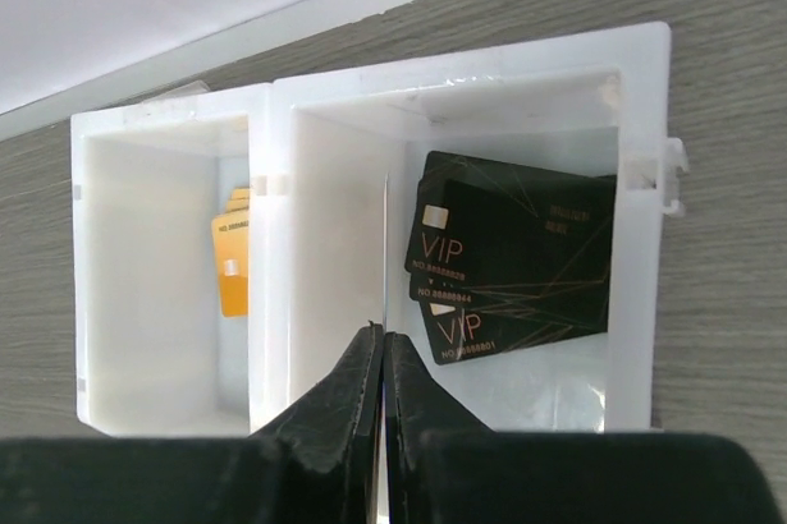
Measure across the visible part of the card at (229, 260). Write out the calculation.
True size ≈ 5.4 cm
Endpoints: (229, 212), (229, 316)
Size in the image = 316 - 212 = 104 px
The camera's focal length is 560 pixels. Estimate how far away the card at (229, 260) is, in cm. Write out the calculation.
Distance from the camera = focal length × true size / size in the image = 560 × 5.4 / 104 = 29.1 cm
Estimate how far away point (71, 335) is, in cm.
39.1
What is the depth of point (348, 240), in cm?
20.4
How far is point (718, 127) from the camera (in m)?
0.187
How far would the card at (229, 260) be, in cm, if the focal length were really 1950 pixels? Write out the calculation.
Distance from the camera = focal length × true size / size in the image = 1950 × 5.4 / 104 = 101.2 cm
